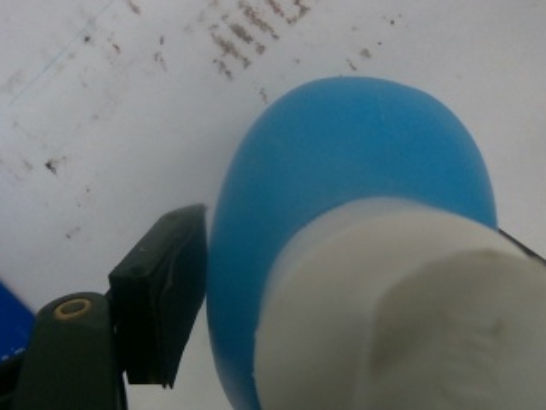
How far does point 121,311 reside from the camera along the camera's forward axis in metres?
0.072

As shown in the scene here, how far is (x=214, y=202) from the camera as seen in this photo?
0.226m

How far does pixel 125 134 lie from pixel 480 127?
0.211 m

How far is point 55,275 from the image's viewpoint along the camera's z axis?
23.2 centimetres

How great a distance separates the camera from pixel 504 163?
222 millimetres

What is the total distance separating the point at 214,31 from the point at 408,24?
0.111 metres

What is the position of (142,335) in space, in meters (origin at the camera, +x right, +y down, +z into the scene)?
(-0.026, 0.026, 0.073)

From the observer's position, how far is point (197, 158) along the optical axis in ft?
0.726

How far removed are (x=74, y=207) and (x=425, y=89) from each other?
22.1cm

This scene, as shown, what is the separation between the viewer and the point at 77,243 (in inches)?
9.01

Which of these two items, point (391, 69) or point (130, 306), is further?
point (391, 69)

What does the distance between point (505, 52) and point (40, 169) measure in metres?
0.283

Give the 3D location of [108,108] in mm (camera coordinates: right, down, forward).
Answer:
(-96, -56, 217)

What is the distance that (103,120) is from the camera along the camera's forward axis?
0.714 ft

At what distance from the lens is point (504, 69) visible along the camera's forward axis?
0.213m

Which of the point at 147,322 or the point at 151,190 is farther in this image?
the point at 151,190

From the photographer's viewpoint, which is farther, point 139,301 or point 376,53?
point 376,53

